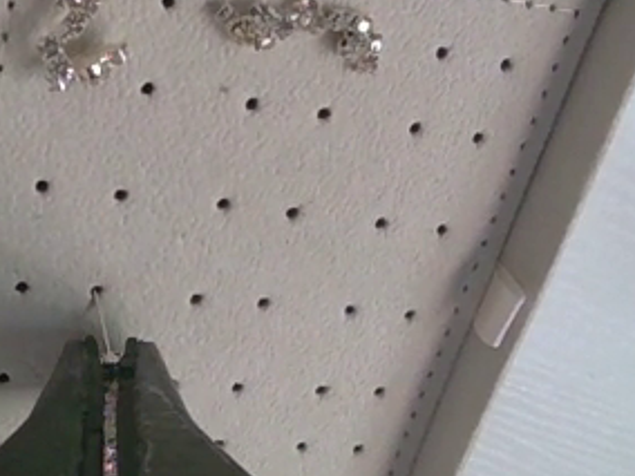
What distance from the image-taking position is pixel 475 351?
0.178 metres

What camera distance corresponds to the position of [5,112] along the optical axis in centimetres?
12.4

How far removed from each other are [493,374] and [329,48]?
0.066 meters

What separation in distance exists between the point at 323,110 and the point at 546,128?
4.0 centimetres

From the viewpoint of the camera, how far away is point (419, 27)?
0.147 meters

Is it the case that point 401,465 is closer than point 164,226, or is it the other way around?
point 164,226

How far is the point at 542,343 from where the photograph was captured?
0.309 meters

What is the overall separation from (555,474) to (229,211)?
0.758 ft

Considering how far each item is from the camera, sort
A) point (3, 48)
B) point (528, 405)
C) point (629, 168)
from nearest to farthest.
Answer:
point (3, 48), point (629, 168), point (528, 405)

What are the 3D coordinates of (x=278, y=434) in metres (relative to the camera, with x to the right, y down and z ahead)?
(-0.008, 0.035, 0.171)

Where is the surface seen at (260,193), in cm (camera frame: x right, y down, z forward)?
(-0.9, -0.7, 14.8)

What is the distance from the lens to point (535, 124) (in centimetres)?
16.4

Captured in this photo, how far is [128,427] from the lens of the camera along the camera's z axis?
0.103m

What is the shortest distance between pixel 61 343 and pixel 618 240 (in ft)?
0.664

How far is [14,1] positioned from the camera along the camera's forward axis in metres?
0.118

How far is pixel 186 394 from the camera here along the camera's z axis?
0.159 metres

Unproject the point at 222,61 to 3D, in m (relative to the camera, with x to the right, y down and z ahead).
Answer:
(-0.014, -0.025, 0.135)

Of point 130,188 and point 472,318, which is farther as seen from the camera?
point 472,318

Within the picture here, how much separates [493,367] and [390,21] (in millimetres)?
65

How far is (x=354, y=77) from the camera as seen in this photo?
146mm

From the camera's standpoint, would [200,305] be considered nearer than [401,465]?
Yes

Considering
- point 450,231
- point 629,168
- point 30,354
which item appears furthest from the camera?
point 629,168

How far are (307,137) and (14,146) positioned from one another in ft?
0.145
